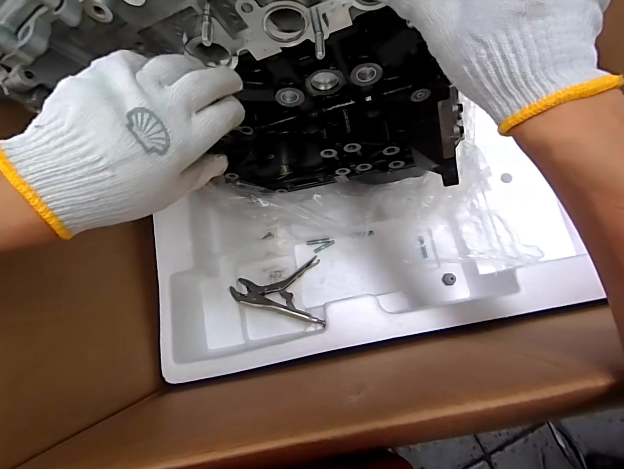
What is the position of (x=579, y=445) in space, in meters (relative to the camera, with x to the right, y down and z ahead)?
(0.515, 0.406, 0.608)

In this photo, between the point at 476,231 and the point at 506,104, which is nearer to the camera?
the point at 506,104

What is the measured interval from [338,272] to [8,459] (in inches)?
19.32

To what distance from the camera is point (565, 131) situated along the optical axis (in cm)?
18.6

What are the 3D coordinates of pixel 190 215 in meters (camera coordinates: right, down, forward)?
(-0.185, -0.028, 0.499)

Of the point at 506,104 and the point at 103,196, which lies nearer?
the point at 506,104

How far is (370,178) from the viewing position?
62.0cm

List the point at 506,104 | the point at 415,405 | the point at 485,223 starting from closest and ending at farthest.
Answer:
the point at 506,104 → the point at 415,405 → the point at 485,223

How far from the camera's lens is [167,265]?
0.481 m

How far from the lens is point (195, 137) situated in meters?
0.254

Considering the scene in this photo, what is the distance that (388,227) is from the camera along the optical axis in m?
0.641

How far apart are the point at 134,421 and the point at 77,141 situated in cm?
28.1

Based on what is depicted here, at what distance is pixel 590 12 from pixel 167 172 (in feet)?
0.948

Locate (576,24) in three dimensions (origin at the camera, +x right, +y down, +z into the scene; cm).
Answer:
(15.2, -12.0, 18.7)

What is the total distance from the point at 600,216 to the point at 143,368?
0.489 m

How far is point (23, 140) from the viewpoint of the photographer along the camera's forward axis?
213 mm

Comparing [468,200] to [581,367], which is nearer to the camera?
[581,367]

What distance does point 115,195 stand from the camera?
22.9cm

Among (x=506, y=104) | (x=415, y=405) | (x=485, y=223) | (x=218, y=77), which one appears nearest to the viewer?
(x=506, y=104)

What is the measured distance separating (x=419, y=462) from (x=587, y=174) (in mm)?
642

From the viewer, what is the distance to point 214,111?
269 mm

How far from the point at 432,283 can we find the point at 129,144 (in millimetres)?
565

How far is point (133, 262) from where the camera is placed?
1.444 ft
